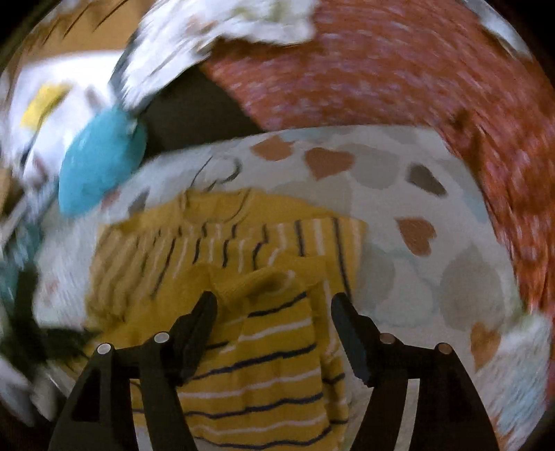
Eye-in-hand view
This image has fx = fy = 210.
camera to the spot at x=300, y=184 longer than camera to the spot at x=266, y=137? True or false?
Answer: False
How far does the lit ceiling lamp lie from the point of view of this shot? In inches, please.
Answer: Can't see any lit ceiling lamp
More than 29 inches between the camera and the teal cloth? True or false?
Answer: False
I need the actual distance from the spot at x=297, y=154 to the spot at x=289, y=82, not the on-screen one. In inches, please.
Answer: 6.5 inches
